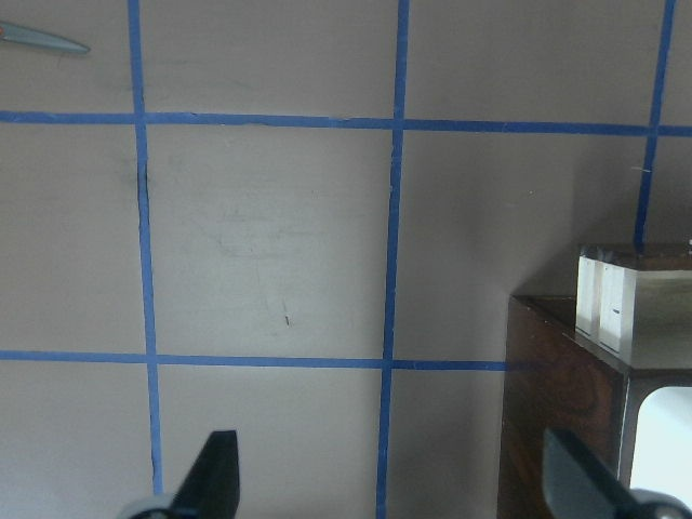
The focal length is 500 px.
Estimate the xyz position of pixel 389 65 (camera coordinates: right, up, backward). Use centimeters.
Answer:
(3.6, 17.7, -45.9)

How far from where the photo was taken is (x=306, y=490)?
1.770 feet

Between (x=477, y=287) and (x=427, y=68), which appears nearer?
(x=427, y=68)

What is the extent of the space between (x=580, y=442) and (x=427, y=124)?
378mm

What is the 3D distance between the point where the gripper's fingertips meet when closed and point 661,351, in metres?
0.26

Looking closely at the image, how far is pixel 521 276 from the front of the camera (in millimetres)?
497

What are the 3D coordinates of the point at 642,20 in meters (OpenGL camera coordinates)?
(0.266, 0.218, -0.453)

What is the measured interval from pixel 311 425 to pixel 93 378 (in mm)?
230

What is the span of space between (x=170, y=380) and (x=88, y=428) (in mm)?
106

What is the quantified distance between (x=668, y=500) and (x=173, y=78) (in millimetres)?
502

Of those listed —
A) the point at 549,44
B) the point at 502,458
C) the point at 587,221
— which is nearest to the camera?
the point at 549,44

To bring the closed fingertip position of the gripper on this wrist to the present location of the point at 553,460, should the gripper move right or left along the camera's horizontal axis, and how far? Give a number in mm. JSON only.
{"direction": "right", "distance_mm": 44}

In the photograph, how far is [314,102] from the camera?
0.46m

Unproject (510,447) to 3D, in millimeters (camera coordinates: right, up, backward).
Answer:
(160, -188, -500)

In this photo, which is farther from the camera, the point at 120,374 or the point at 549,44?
the point at 120,374

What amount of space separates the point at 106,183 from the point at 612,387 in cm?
45.7

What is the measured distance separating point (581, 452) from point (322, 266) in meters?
0.38

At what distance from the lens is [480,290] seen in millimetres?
500

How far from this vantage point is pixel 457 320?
0.51m

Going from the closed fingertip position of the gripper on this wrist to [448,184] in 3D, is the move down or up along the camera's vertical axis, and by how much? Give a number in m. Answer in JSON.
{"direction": "up", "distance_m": 0.130}

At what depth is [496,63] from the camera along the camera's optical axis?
1.507ft

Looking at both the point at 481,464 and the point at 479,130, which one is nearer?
the point at 479,130

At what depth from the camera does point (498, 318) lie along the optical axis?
50.5cm

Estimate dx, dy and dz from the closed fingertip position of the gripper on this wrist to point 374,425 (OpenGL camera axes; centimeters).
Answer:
(1.3, -11.7, -36.5)

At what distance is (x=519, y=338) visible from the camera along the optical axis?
47.4cm

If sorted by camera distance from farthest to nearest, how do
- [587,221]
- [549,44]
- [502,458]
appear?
[502,458] > [587,221] > [549,44]

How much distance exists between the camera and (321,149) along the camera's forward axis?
473mm
